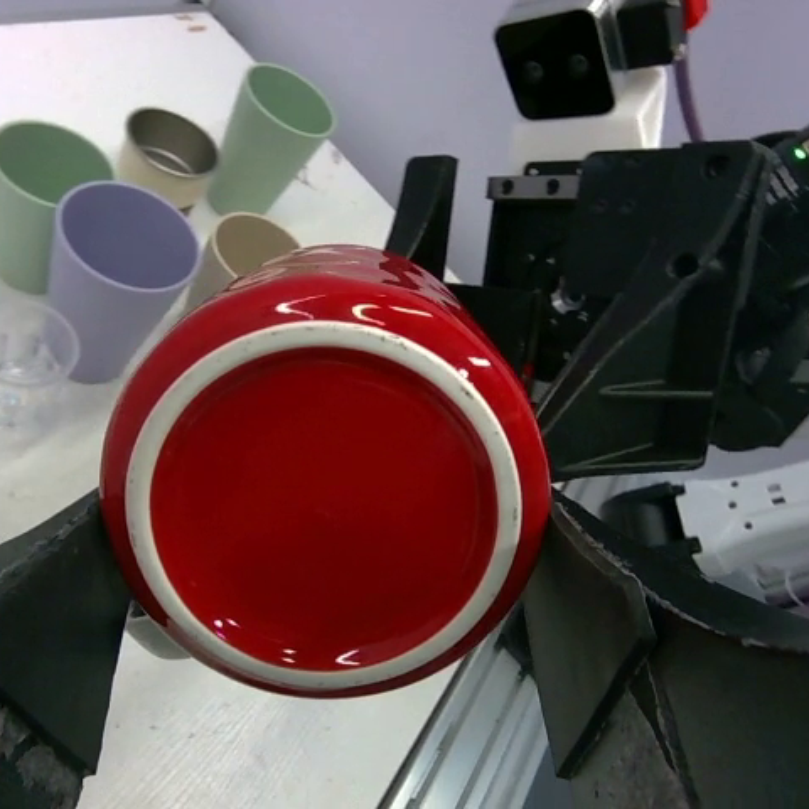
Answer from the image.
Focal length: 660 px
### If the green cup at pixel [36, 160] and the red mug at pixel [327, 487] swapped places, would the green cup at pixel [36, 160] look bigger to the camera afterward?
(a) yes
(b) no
(a) yes

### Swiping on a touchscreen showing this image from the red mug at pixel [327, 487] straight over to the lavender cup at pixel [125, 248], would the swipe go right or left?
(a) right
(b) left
(b) left

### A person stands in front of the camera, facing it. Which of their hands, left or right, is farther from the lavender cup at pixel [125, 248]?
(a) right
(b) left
(b) left

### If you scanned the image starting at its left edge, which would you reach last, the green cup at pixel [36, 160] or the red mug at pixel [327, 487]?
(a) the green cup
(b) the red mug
(b) the red mug

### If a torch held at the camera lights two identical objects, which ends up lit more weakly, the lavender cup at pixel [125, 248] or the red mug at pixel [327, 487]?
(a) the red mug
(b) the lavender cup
(b) the lavender cup

